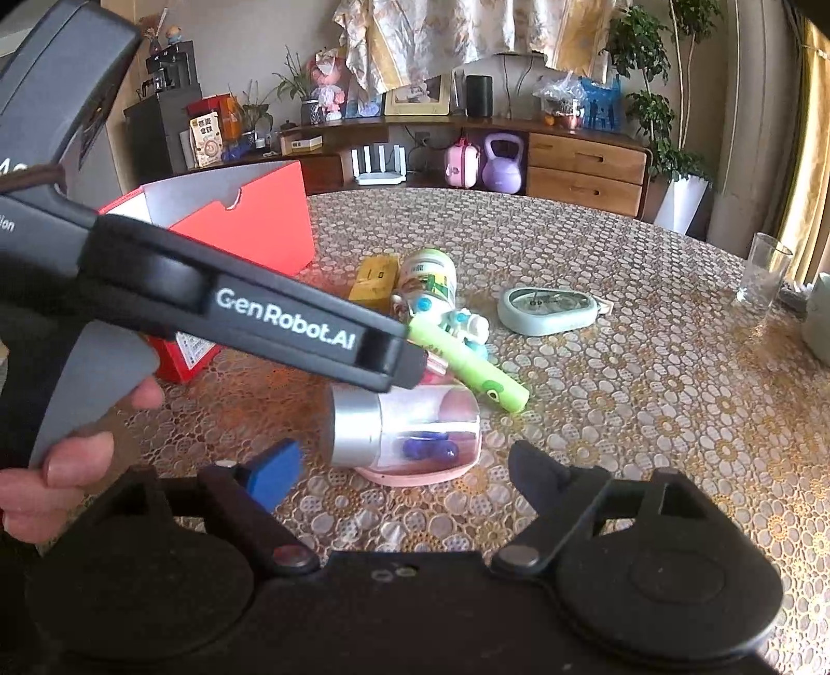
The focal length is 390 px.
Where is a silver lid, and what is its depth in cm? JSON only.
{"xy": [350, 444], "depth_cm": 15.0}
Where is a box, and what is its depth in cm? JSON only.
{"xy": [249, 212], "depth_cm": 28.1}
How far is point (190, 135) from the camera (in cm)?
172.0
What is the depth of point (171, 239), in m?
0.074
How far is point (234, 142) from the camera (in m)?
1.908
